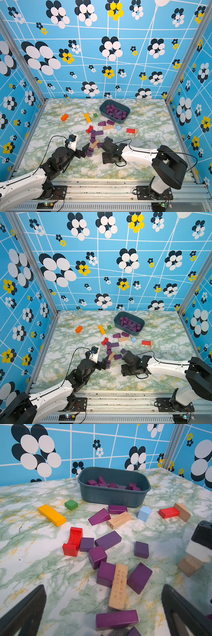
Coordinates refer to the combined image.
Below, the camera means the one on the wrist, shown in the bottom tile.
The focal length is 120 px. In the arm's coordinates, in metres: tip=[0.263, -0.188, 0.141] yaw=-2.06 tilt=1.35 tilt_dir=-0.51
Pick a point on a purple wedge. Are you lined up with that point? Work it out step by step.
Purple wedge: pixel (99, 516)
Where the gripper would land if lowered straight down: (95, 626)
Gap right in the picture ≈ 0.004 m
Gap up in the picture ≈ 0.235 m
Picture right, in the arm's axes = (cos(yaw), sin(yaw)) = (cos(-2.06), sin(-2.06)) = (-0.470, -0.883)
Picture up, in the arm's axes = (-sin(yaw), cos(yaw)) = (0.883, -0.470)
Move = gap right · picture right + gap up · picture up = 0.004 · (-0.470, -0.883) + 0.235 · (0.883, -0.470) = (0.206, -0.114) m
Target = tip + move = (0.263, -0.188) + (0.206, -0.114) = (0.469, -0.302) m
Distance to move = √(0.206² + (-0.114)²) = 0.235 m
Lined up (within 0.02 m)? 0.235 ≥ 0.02, so no
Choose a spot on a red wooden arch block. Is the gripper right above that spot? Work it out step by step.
Red wooden arch block: pixel (72, 541)
Where the gripper would land if lowered straight down: (95, 626)
Gap right in the picture ≈ -0.058 m
Gap up in the picture ≈ 0.147 m
Picture right, in the arm's axes = (cos(yaw), sin(yaw)) = (cos(-2.06), sin(-2.06)) = (-0.470, -0.883)
Picture up, in the arm's axes = (-sin(yaw), cos(yaw)) = (0.883, -0.470)
Move = gap right · picture right + gap up · picture up = -0.058 · (-0.470, -0.883) + 0.147 · (0.883, -0.470) = (0.157, -0.018) m
Target = tip + move = (0.263, -0.188) + (0.157, -0.018) = (0.420, -0.206) m
Distance to move = √(0.157² + (-0.018)²) = 0.158 m
Lined up (within 0.02 m)? 0.158 ≥ 0.02, so no
